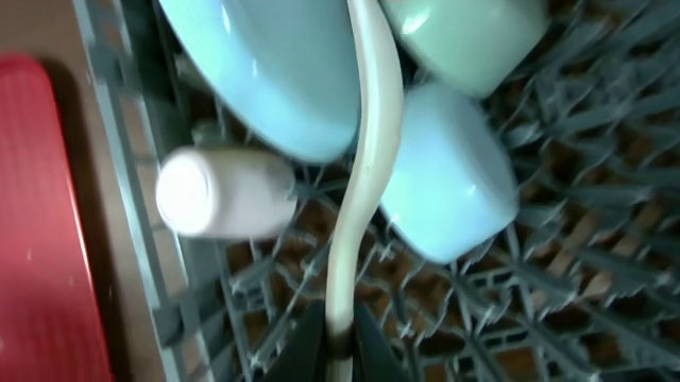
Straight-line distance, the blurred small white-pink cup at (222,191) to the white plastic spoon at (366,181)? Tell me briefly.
Estimated: 16.0 cm.

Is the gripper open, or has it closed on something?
Closed on something

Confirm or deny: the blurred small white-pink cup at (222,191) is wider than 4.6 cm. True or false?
true

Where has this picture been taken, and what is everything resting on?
It looks down at a grey wire rack or basket standing on a brown surface.

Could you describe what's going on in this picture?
A long, curved, whitish utensil is held by dark jaws at the bottom edge, above a grey wire rack. Several smooth pale blue, pale green and whitish-pink pieces that look like dishes or cups sit in the rack. Part of a red object with a rounded corner lies on a brown surface at the left.

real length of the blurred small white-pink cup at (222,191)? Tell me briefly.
Roughly 10.1 cm.

